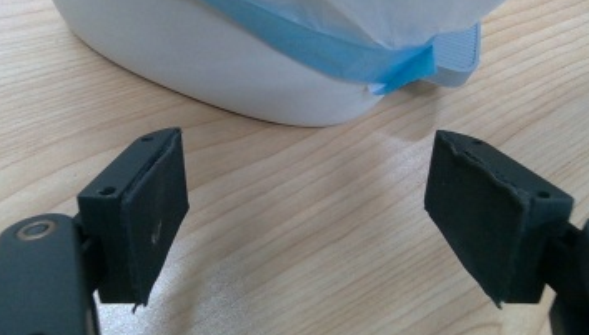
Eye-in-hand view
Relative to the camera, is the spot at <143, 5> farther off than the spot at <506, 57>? No
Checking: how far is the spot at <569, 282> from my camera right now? 6.9 cm
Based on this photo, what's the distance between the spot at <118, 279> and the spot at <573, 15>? 35.4 cm
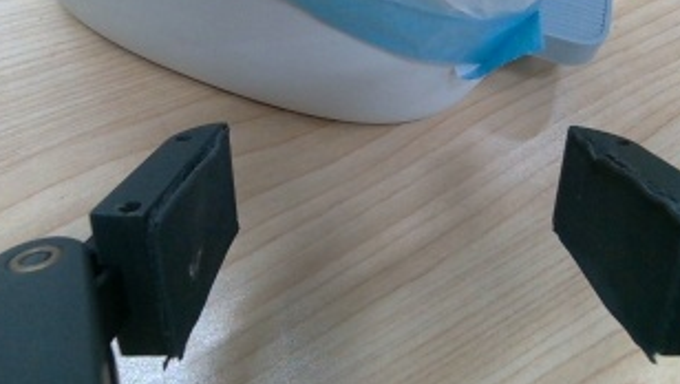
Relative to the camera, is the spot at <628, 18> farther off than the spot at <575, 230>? Yes
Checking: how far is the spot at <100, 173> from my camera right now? 14.4 cm
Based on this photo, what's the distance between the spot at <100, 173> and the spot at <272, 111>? 5.5 cm
